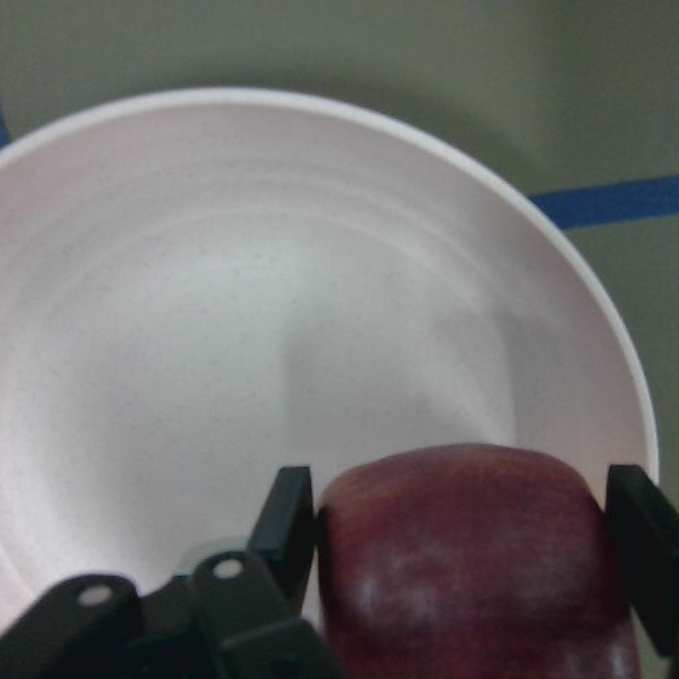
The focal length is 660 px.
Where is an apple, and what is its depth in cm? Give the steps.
Pixel: (467, 559)
Edges: (320, 561), (611, 561)
Size in the image = 611 - 320 = 291 px
Actual size ~ 5.9 cm
Depth = focal length * actual size / size in the image = 660 * 5.9 / 291 = 13.4 cm
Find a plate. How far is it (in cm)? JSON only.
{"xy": [212, 289], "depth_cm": 16.9}
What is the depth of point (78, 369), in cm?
17.3
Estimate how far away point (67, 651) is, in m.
0.087
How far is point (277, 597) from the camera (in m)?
0.097
